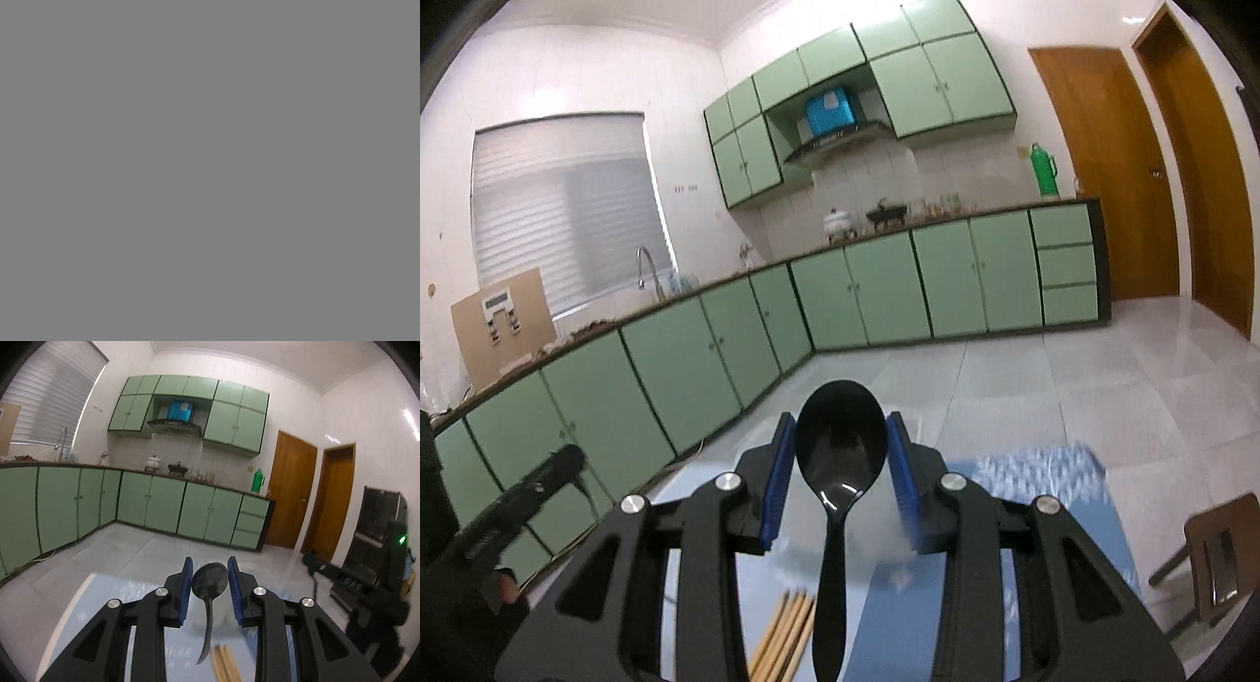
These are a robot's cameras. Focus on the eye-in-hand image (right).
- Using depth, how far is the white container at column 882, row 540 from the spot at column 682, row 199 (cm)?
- 262.8cm
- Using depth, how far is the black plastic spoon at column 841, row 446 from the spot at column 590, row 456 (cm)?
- 149.3cm
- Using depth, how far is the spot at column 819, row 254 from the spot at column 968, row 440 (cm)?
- 160.8cm
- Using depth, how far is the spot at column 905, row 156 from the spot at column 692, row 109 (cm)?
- 197.3cm
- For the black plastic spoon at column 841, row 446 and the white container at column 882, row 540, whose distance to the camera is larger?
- the white container
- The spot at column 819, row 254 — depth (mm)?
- 2196mm
